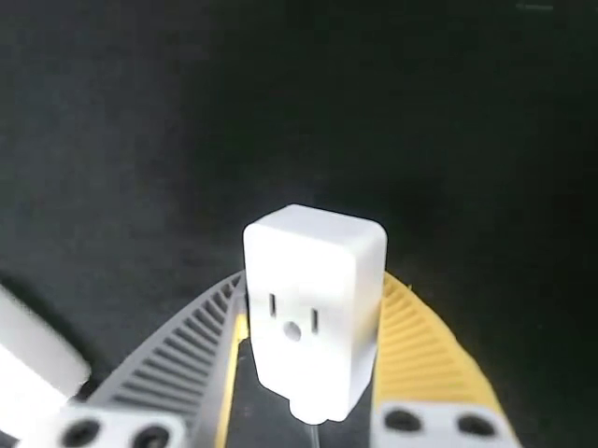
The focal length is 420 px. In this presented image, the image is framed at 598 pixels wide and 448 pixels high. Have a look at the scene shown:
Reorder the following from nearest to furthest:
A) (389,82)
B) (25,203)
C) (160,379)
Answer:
1. (160,379)
2. (389,82)
3. (25,203)

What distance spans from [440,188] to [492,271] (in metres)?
0.031

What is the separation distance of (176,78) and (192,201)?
0.117 feet

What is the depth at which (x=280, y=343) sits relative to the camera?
0.111 m

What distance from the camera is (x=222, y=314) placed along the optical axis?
10.5cm

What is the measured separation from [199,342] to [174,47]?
0.256ft

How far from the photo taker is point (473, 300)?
0.438 ft

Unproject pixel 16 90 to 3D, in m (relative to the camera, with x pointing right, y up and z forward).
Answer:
(-0.079, 0.037, 0.124)

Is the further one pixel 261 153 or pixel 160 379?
pixel 261 153

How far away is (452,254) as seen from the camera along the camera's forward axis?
12.9 cm

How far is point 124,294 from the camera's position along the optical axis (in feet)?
0.474

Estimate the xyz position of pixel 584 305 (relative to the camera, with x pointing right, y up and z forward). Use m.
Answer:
(0.091, -0.027, 0.131)

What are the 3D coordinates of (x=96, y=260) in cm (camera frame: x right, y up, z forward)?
(-6.3, -1.4, 14.1)

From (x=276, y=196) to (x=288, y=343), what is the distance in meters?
0.043

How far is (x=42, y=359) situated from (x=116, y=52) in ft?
0.330

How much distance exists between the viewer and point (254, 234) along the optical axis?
10.3 cm

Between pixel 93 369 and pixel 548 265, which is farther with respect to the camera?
pixel 93 369

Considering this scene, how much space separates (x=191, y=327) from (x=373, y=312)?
0.147 feet

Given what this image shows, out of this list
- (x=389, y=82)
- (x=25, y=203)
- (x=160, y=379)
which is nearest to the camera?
(x=160, y=379)

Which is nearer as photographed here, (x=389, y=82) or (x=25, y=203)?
(x=389, y=82)

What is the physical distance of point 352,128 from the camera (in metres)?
0.120

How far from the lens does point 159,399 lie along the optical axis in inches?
3.15

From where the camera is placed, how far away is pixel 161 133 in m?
0.125
